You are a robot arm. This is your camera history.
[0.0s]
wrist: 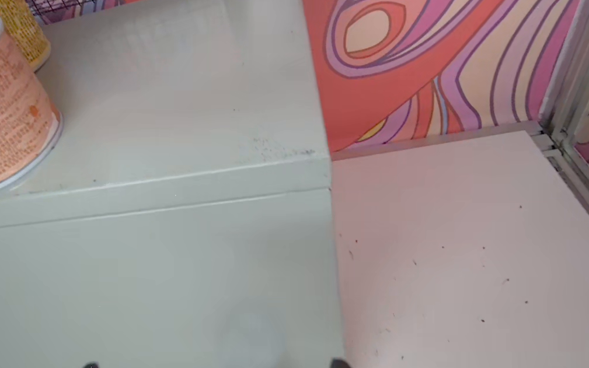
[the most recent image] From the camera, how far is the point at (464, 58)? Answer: 60.3cm
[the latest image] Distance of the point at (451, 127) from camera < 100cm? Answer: yes
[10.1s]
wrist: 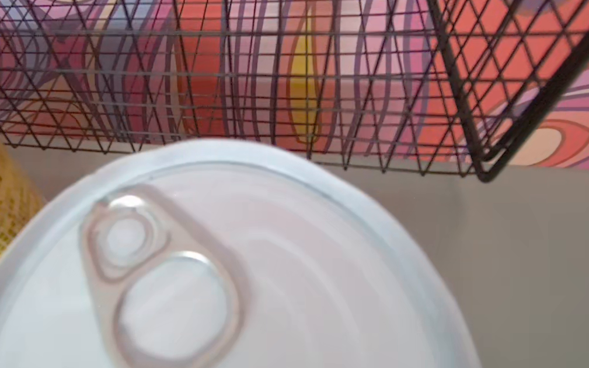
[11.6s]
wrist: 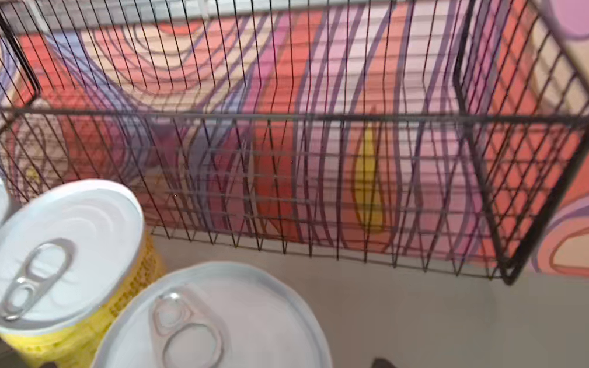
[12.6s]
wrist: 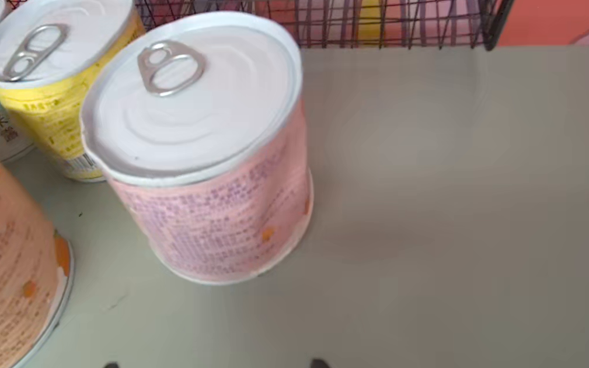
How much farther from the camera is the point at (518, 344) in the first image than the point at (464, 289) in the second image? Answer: 33.4cm
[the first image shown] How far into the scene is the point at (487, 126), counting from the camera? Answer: 69.2cm
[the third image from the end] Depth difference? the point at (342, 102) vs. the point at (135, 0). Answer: 7.9cm
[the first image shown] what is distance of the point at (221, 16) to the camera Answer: 27.0cm
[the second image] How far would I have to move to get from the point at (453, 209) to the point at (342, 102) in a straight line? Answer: 22.9cm
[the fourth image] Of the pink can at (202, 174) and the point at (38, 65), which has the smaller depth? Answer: the pink can at (202, 174)
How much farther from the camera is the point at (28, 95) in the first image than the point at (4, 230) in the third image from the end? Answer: 8.7cm
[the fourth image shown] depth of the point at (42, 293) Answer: 13.4cm
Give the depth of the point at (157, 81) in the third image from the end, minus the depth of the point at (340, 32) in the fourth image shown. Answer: -6.7cm
